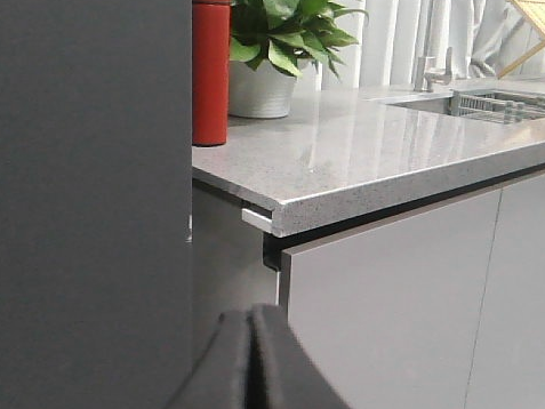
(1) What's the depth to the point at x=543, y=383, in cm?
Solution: 138.5 cm.
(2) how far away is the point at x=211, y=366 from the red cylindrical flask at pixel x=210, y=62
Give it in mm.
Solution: 776 mm.
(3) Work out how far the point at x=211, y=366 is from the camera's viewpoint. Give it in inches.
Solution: 3.4 in.
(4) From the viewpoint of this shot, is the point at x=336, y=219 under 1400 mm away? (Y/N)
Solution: Y.
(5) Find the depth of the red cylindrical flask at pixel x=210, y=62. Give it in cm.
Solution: 82.2 cm.
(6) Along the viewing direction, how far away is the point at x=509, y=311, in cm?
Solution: 114.0 cm.
